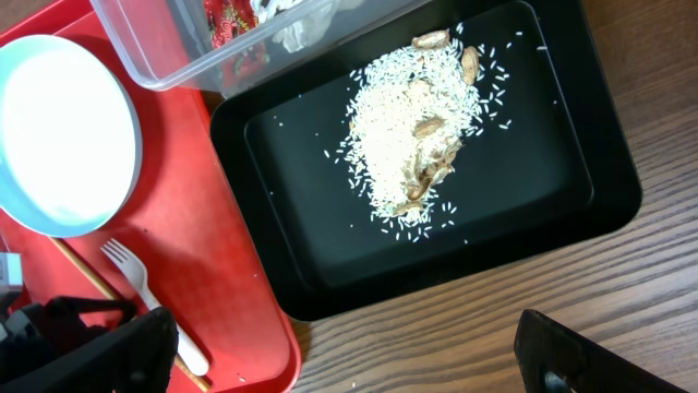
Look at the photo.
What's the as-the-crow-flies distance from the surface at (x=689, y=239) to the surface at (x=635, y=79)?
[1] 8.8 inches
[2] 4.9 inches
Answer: [2] 4.9 inches
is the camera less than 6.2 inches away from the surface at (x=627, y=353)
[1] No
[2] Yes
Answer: [1] No
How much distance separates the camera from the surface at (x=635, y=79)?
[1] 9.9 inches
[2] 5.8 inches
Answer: [1] 9.9 inches
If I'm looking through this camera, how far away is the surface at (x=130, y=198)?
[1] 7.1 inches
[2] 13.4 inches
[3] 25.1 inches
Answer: [2] 13.4 inches
